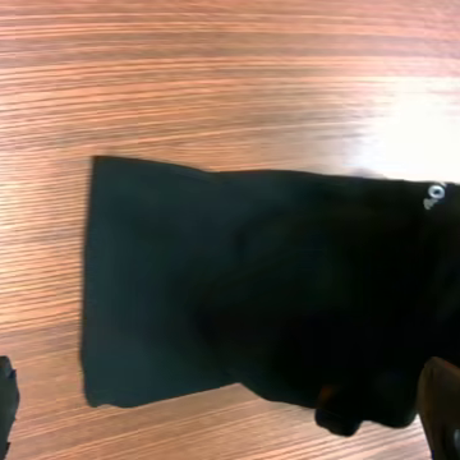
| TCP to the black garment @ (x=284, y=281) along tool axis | 6 in |
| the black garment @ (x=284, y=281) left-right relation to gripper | right |
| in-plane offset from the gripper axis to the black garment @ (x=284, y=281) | right: 2 in / down: 3 in |
